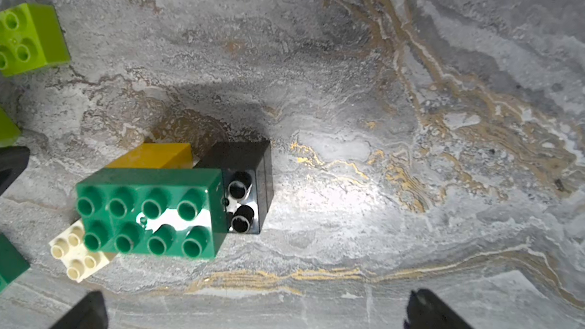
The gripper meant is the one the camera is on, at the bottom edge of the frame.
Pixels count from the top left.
**Is the yellow brick @ column 158, row 155 less than 5.8 cm away from the gripper tips or not?
[A] Yes
[B] No**
B

**Quick check: fingertips to the dark green long brick @ column 152, row 213, along the approach axis, how far?
[A] 4.5 cm
[B] 3.1 cm
[C] 6.5 cm
[D] 2.1 cm**
A

**Range to the black brick @ column 248, row 166?
[A] 15.4 cm
[B] 9.2 cm**
A

**Give me the in-plane correction for aiming the gripper at the black brick @ column 248, row 166.**
Left: 0.8 cm, up: 0.2 cm.

